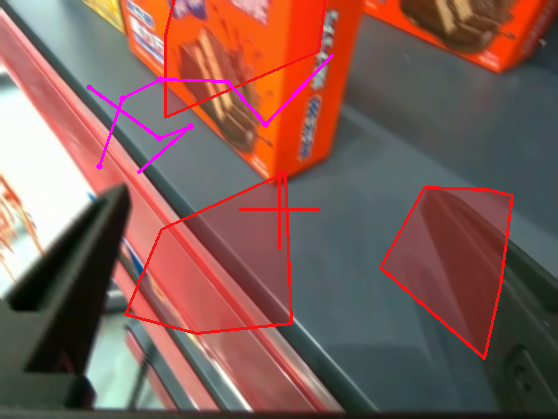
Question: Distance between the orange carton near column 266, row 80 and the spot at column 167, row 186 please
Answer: Looks like 80 mm.

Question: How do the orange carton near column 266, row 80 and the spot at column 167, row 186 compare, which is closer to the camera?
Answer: That's the orange carton near column 266, row 80.

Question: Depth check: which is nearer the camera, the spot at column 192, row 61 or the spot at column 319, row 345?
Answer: The spot at column 319, row 345 is nearer the lens.

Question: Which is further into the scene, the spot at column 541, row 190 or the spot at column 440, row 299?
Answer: The spot at column 541, row 190 is further away.

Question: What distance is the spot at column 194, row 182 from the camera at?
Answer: It's about 210 mm away.

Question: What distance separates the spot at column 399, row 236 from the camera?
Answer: Maybe 200 mm.

